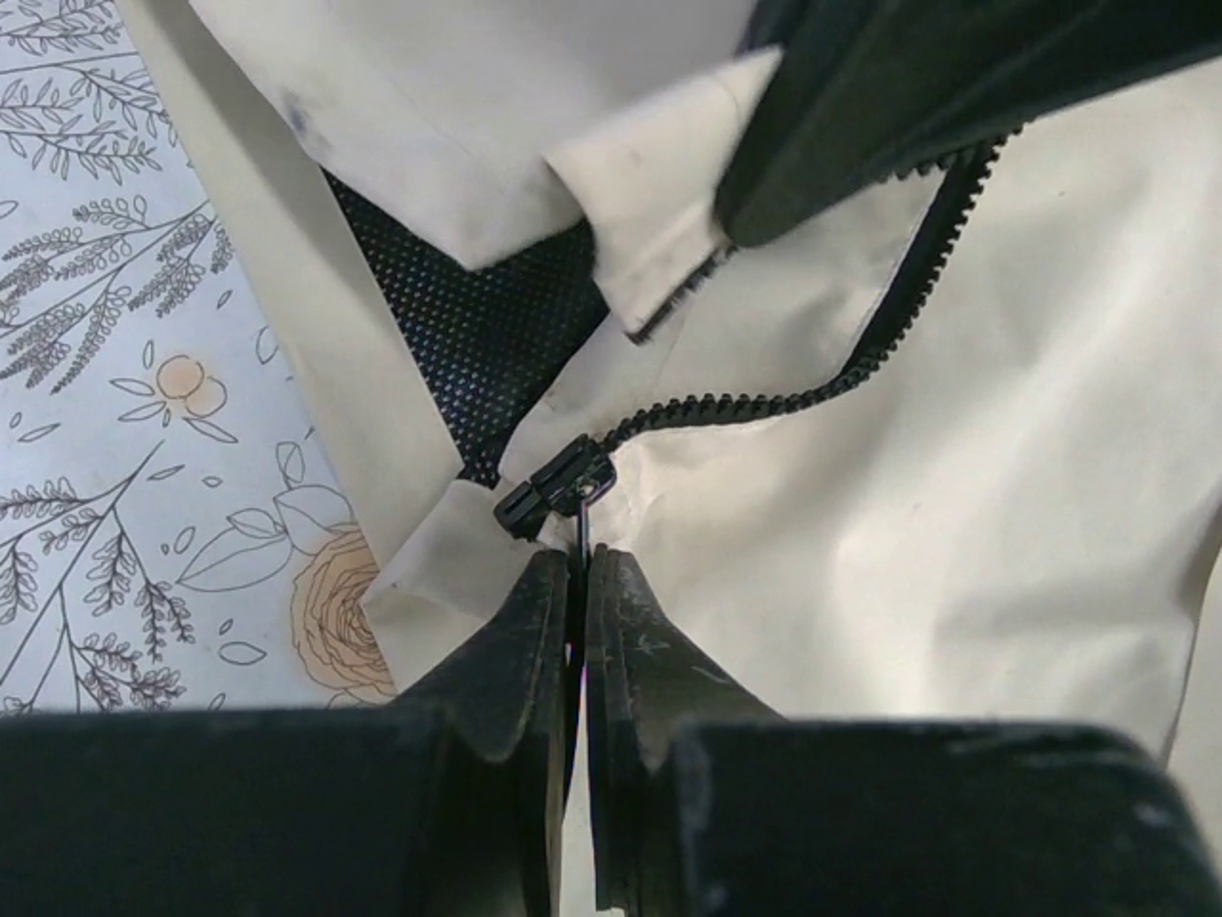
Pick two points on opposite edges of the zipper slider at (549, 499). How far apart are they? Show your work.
Physical span ~ 2.0 cm
Endpoints: (509, 532), (605, 454)
Apparent span = sqrt((605 - 509)**2 + (532 - 454)**2) = 124 px
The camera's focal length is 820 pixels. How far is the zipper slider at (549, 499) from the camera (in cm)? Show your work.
Distance from the camera = focal length * physical span / apparent span = 820 * 2.0 / 124 = 13.2 cm
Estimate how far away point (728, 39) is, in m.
0.17
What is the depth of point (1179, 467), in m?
0.19
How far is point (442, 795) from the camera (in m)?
0.04
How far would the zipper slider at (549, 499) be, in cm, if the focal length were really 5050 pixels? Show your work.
Distance from the camera = focal length * physical span / apparent span = 5050 * 2.0 / 124 = 81.5 cm
